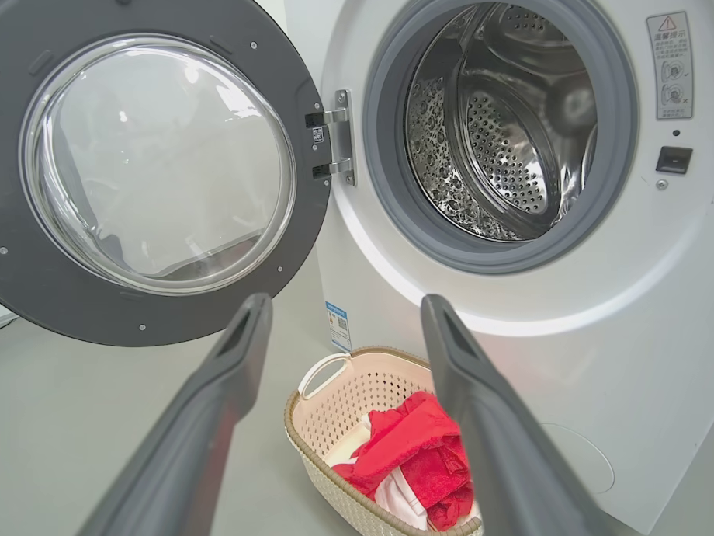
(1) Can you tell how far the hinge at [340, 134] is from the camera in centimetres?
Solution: 53.0 centimetres
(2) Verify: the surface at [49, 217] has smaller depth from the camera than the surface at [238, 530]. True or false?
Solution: True
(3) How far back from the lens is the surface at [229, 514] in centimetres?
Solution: 49.5 centimetres
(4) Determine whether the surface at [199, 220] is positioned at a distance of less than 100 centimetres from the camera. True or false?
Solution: True
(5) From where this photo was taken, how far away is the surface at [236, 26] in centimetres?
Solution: 42.1 centimetres
